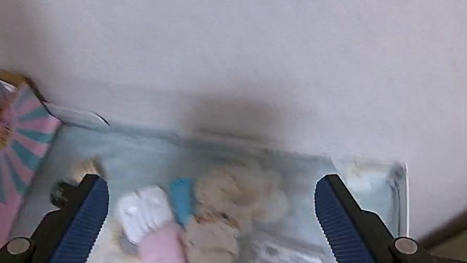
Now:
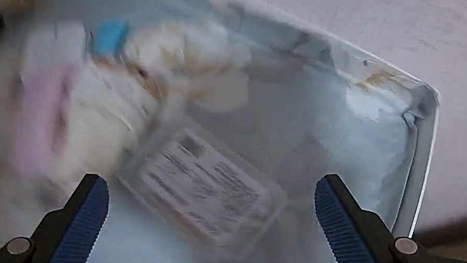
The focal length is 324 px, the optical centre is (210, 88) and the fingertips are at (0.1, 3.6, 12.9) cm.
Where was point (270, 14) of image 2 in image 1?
[289, 149]
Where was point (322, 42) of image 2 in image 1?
[326, 158]
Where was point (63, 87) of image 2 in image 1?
[180, 241]
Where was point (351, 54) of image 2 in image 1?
[345, 159]
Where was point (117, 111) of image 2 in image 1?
[225, 247]
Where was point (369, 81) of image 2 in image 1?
[359, 170]
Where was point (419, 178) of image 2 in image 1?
[405, 214]
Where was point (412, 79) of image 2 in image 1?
[386, 159]
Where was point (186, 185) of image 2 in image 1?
out of view
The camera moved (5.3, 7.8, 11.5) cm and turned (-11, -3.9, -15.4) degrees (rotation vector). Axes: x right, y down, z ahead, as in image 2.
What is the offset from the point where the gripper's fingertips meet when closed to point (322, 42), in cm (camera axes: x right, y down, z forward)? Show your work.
In image 1: (326, 158)
Lens distortion: too large to triangulate
Estimated depth ≈ 21.8 cm
Right of the camera ≈ 7.9 cm
Down from the camera ≈ -3.3 cm
From the fingertips = (right, down, depth) - fingertips = (7.9, -3.3, 21.8) - (0.1, 3.6, 12.9) = (7.8, -6.9, 8.9) cm
If I closed now, would that point be between the fingertips? no
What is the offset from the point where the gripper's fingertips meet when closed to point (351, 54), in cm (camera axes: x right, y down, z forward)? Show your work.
In image 1: (345, 159)
Lens distortion: too large to triangulate
Estimated depth ≈ 21.1 cm
Right of the camera ≈ 9.9 cm
Down from the camera ≈ -2.4 cm
From the fingertips = (right, down, depth) - fingertips = (9.9, -2.4, 21.1) - (0.1, 3.6, 12.9) = (9.8, -6.0, 8.2) cm
If I closed now, would that point be between the fingertips? no
